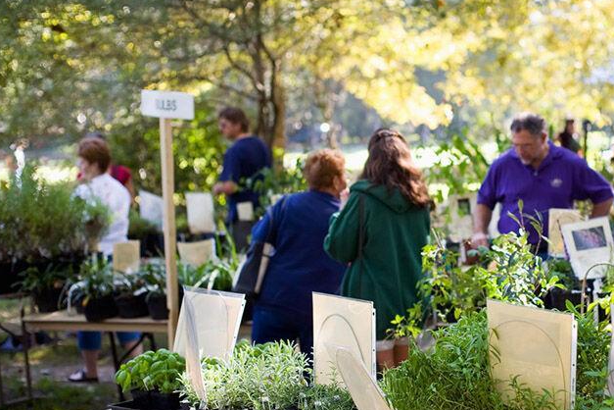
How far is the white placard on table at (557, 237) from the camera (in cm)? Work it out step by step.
Edge pixels: (564, 208), (564, 257)
Real span ≈ 21.5 cm
Span in pixels = 257 − 208 = 49 px
Focal length ≈ 1060 px
Distance = focal length × real span / span in pixels = 1060 × 21.5 / 49 = 465.1 cm
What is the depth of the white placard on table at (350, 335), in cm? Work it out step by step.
Edge pixels: (341, 296), (341, 386)
Real span ≈ 24.7 cm
Span in pixels = 386 − 296 = 90 px
Distance = focal length × real span / span in pixels = 1060 × 24.7 / 90 = 290.9 cm
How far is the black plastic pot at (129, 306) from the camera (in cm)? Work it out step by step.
Edge pixels: (116, 306), (147, 306)
Real span ≈ 15.9 cm
Span in pixels = 147 − 116 = 31 px
Distance = focal length × real span / span in pixels = 1060 × 15.9 / 31 = 543.7 cm
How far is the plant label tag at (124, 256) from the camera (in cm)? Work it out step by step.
Edge pixels: (126, 240), (126, 273)
Real span ≈ 17.3 cm
Span in pixels = 273 − 240 = 33 px
Distance = focal length × real span / span in pixels = 1060 × 17.3 / 33 = 555.7 cm
